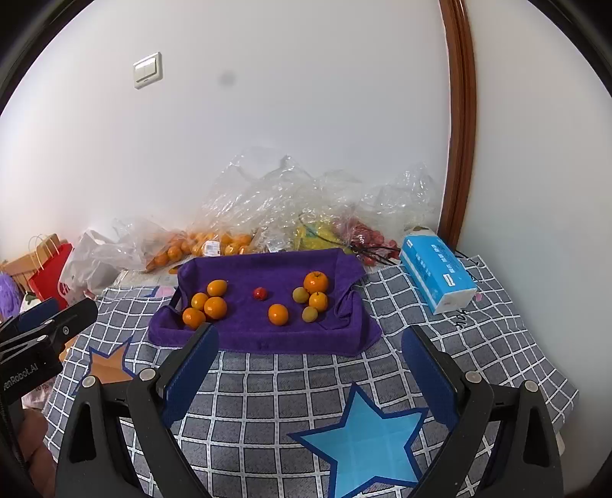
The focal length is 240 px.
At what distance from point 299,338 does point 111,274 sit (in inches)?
25.68

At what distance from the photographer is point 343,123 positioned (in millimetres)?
484

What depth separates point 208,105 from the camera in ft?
1.412

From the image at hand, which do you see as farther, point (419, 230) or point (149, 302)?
point (419, 230)

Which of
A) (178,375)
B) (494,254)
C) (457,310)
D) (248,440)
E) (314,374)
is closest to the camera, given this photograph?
(178,375)

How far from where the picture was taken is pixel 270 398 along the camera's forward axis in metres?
0.268

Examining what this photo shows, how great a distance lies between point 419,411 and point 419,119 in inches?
24.24

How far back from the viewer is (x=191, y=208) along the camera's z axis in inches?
22.66

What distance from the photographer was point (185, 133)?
0.460m

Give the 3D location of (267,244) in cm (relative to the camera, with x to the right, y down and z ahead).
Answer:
(-9.2, -3.6, 50.7)

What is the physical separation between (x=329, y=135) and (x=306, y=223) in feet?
0.729

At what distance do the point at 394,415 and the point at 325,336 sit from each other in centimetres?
14.4

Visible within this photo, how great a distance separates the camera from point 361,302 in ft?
1.188

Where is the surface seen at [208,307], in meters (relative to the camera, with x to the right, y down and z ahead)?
(-0.172, 0.078, 0.368)

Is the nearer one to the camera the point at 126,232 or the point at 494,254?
the point at 126,232

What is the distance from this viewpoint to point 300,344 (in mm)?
318

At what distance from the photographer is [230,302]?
0.413 m

